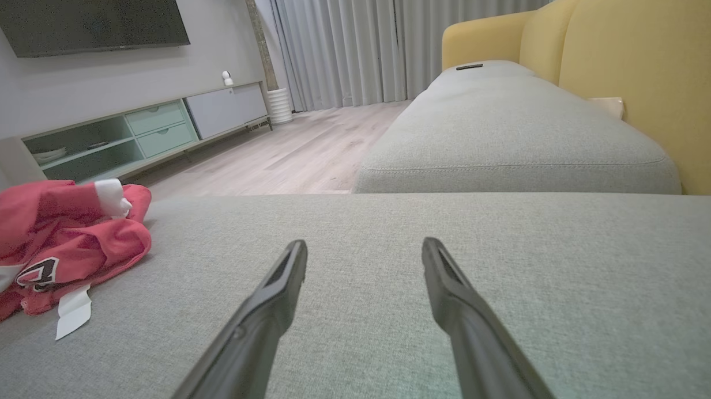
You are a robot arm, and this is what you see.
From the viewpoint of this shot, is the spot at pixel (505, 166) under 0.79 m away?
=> Yes.
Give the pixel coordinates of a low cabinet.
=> (140, 133)
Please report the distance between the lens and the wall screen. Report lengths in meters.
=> 1.86 m.
